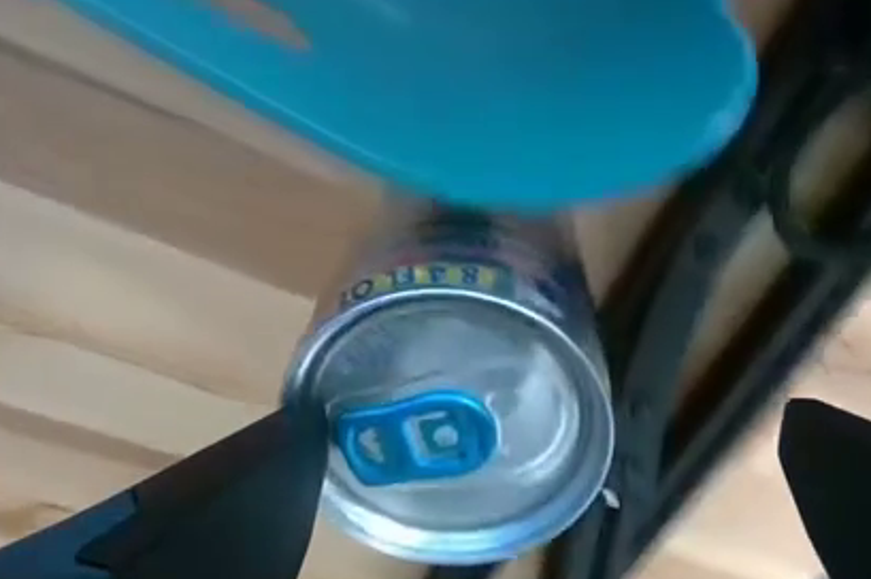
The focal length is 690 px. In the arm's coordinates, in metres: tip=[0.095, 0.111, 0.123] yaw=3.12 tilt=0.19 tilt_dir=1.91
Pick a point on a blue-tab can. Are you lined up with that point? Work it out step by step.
Blue-tab can: pixel (448, 422)
Going straight down, the gripper lands at: (561, 418)
Offset right in the image ≈ -0.018 m
Offset up in the image ≈ 0.003 m
Image right, in the arm's axes = (cos(yaw), sin(yaw)) = (cos(3.12), sin(3.12)) = (-1.000, 0.022)
Image up, in the arm's axes = (-sin(yaw), cos(yaw)) = (-0.022, -1.000)
Move = offset right × image right + offset up × image up = -0.018 × (-1.000, 0.022) + 0.003 × (-0.022, -1.000) = (0.018, -0.003) m
New position = tip + move = (0.095, 0.111) + (0.018, -0.003) = (0.113, 0.108) m
Length of the move = √(0.018² + (-0.003)²) = 0.018 m
Lined up (within 0.02 m)? 0.018 < 0.02, so yes
